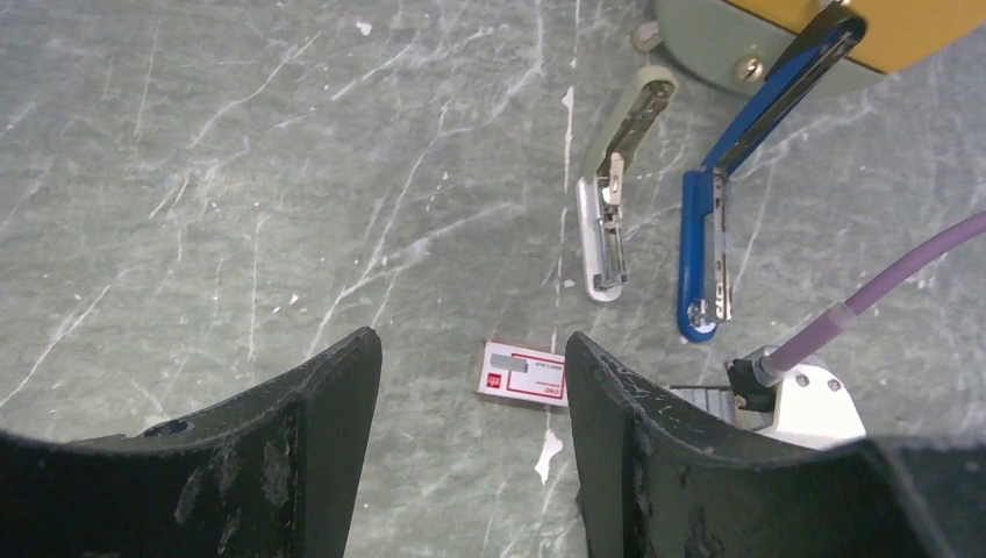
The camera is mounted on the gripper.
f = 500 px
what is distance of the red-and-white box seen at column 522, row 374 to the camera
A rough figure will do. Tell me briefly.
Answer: 0.36 metres.
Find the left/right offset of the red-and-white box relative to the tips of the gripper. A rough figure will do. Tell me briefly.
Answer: Estimate: 0.03 metres right.
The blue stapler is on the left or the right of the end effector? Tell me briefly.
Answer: Right, judging by the image.
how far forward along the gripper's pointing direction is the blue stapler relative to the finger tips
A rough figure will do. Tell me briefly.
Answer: I'd say 0.26 metres.
